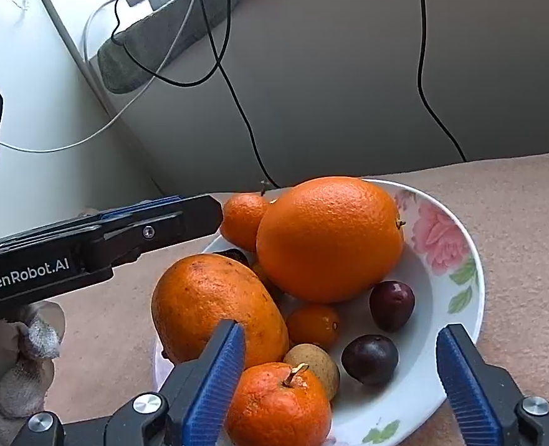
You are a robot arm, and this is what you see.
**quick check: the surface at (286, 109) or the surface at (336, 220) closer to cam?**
the surface at (336, 220)

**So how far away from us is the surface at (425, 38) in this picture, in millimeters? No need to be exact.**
roughly 299 millimetres

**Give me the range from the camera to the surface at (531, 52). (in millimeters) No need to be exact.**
roughly 270 millimetres

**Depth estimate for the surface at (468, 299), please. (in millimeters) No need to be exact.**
roughly 142 millimetres

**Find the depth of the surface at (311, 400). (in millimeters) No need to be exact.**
roughly 124 millimetres

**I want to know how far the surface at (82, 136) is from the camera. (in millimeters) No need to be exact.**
roughly 547 millimetres

